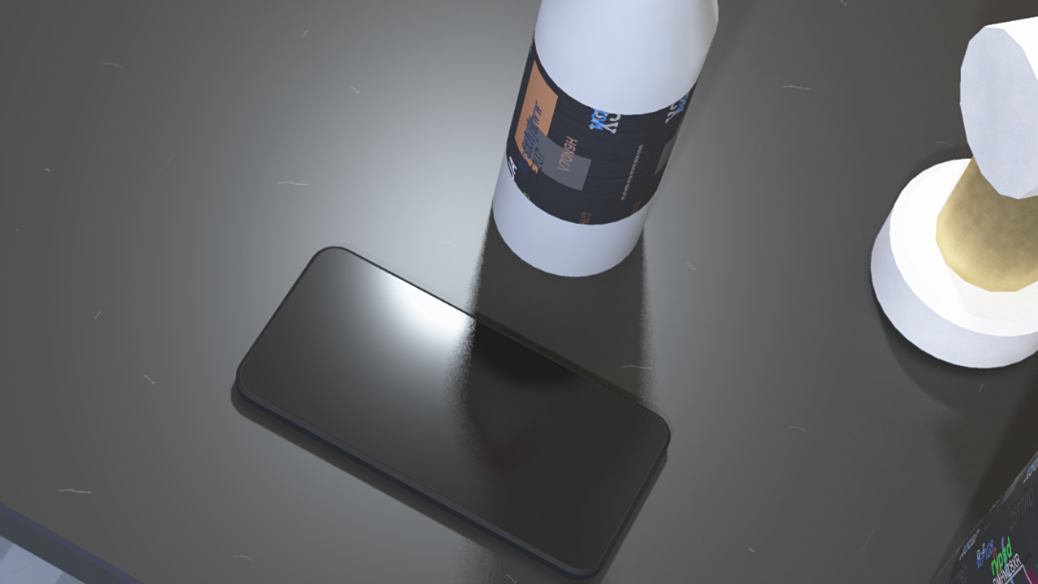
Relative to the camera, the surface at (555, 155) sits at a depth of 0.79 m.
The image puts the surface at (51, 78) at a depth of 0.87 m.
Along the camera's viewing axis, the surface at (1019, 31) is 0.74 m out.
